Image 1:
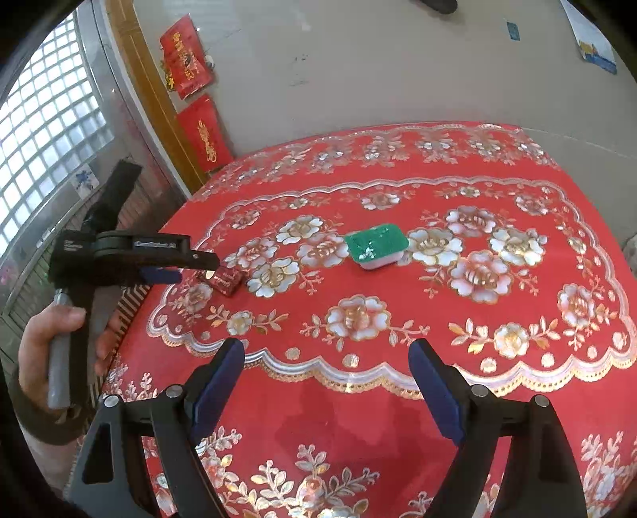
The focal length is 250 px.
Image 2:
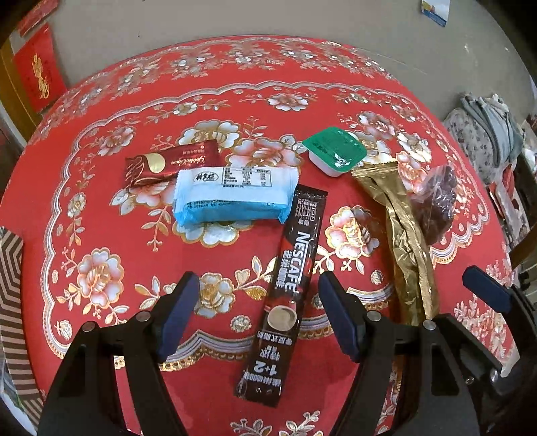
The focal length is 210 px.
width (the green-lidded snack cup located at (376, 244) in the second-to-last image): 5.5 cm
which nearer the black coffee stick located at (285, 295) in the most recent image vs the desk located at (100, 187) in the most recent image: the black coffee stick
